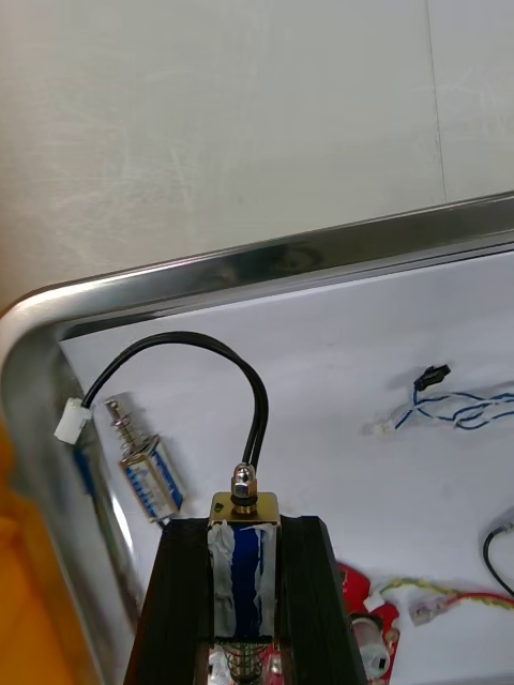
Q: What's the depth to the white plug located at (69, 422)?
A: 159 millimeters
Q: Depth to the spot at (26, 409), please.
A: 150 millimeters
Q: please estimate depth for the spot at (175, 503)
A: 166 millimeters
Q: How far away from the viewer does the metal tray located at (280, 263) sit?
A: 133 millimeters
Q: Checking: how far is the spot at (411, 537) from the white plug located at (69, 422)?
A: 154 millimeters
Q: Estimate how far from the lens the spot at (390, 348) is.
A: 167 millimeters
